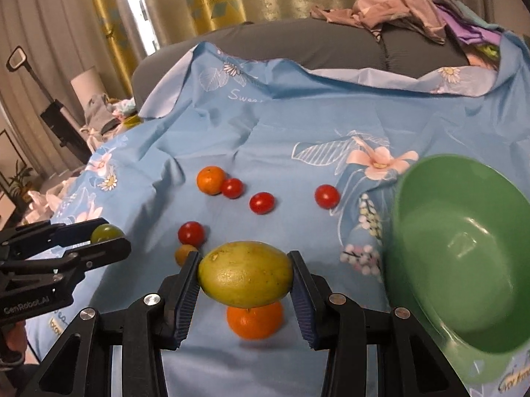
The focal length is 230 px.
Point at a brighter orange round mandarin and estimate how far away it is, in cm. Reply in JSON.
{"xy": [209, 178], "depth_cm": 29.8}
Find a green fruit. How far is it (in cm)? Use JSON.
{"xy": [107, 231], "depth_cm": 15.4}
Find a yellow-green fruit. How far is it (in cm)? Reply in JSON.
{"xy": [246, 275], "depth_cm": 9.2}
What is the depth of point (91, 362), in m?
0.042
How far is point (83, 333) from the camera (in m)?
0.051
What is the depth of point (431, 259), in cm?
16.7
